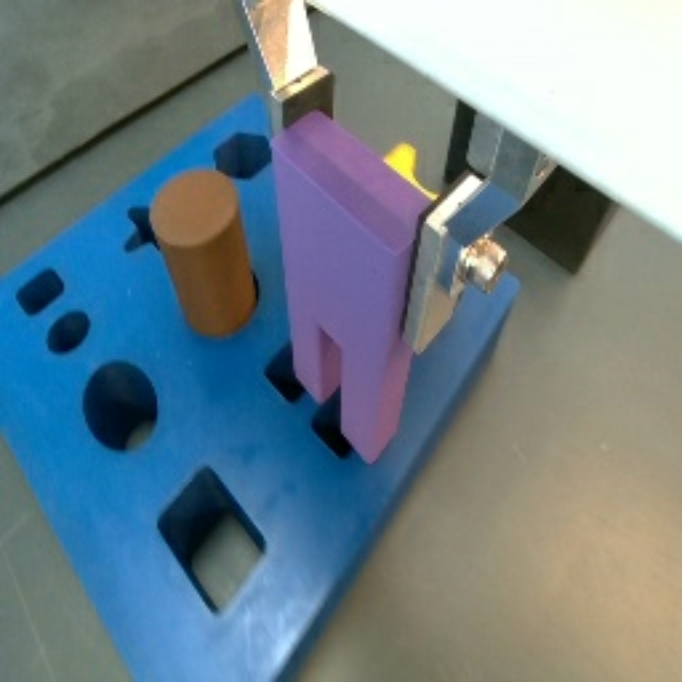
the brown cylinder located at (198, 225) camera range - 7 in
